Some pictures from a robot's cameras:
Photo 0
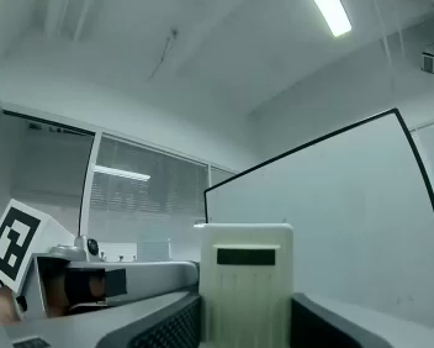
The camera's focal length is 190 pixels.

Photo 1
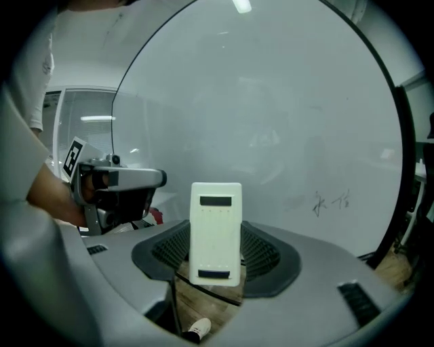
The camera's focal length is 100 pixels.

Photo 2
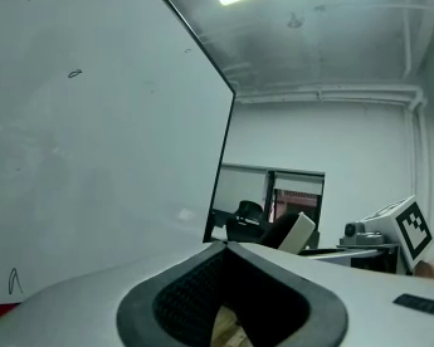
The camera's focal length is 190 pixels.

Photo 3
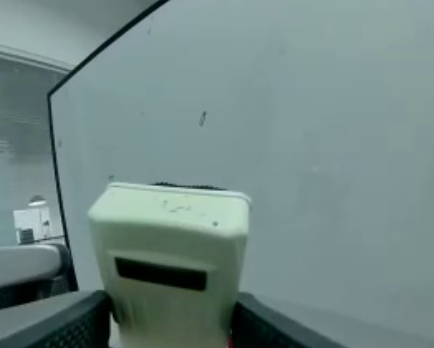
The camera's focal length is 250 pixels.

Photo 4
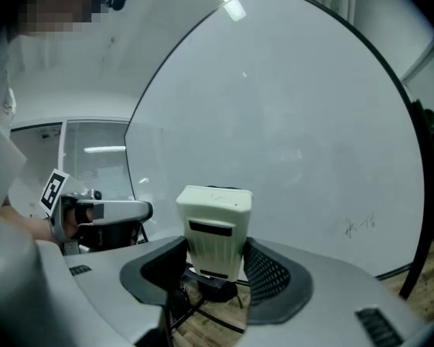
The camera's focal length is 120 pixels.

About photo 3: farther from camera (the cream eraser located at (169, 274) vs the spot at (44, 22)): the spot at (44, 22)
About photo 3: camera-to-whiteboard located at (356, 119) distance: 38 centimetres
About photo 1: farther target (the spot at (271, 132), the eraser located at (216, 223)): the spot at (271, 132)
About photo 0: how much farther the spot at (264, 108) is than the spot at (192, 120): 71 centimetres
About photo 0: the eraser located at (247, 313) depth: 8 centimetres
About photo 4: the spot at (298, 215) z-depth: 19 centimetres
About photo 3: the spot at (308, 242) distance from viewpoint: 42 centimetres
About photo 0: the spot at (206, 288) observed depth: 9 centimetres
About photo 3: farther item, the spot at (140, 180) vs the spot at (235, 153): the spot at (140, 180)
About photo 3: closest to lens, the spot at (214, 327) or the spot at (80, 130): the spot at (214, 327)
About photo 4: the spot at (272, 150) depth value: 21 centimetres
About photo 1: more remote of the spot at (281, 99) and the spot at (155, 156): the spot at (155, 156)
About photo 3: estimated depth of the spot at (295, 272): 42 centimetres
